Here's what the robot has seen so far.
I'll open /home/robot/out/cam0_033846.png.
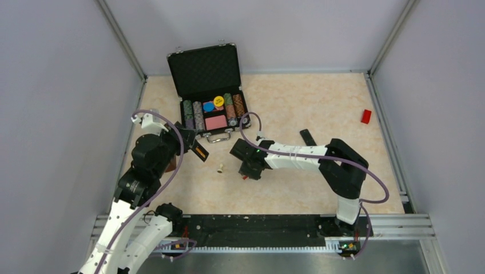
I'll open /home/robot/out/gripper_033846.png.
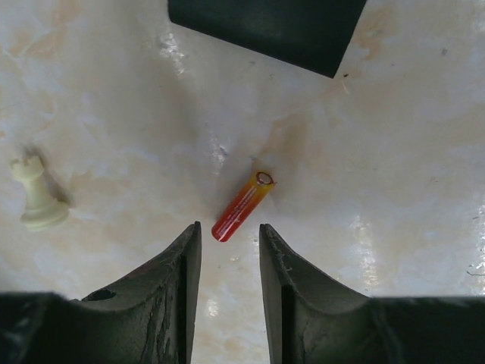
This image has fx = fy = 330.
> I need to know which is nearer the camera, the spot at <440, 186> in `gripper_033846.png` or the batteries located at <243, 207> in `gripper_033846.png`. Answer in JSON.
{"answer": "spot at <440, 186> in `gripper_033846.png`"}
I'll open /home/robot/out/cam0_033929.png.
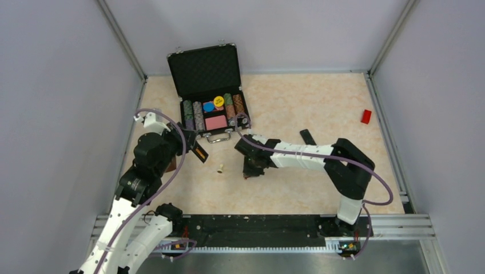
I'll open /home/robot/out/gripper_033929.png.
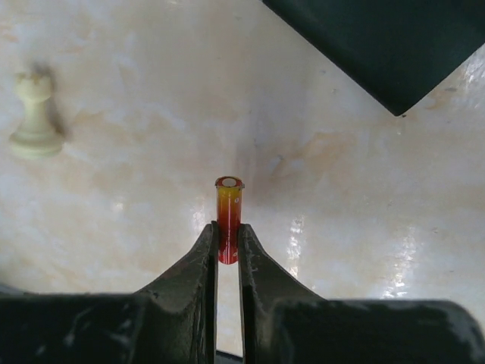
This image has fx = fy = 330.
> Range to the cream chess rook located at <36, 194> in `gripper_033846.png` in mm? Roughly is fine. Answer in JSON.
{"answer_mm": 171}
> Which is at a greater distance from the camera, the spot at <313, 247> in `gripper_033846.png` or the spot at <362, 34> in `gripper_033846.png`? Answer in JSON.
{"answer": "spot at <313, 247> in `gripper_033846.png`"}
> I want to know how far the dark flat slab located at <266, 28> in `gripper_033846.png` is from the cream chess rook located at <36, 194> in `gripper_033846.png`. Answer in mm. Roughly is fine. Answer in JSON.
{"answer_mm": 146}
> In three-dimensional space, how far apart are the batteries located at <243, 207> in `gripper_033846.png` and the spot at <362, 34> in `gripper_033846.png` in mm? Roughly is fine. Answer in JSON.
{"answer_mm": 85}
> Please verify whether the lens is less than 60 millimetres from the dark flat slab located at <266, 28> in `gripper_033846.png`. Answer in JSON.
{"answer": false}
